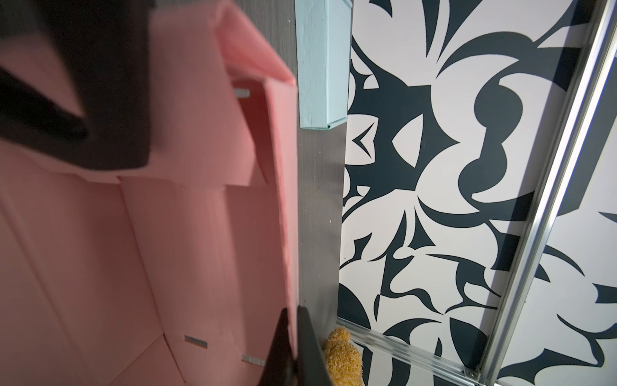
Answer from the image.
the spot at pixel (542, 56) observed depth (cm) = 40
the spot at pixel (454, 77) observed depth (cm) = 46
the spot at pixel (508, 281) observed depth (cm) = 51
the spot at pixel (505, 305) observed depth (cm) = 52
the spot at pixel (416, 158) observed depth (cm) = 54
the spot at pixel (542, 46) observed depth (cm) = 40
